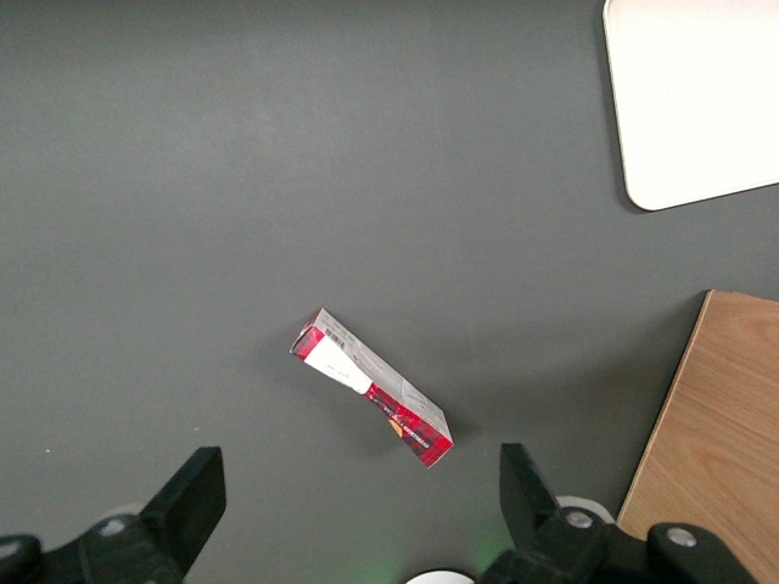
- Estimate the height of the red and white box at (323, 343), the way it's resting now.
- 3.9 inches
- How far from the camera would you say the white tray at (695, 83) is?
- 22.0 inches
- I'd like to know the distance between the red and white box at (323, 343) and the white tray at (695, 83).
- 21.0 inches
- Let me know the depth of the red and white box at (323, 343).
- 20.3 inches
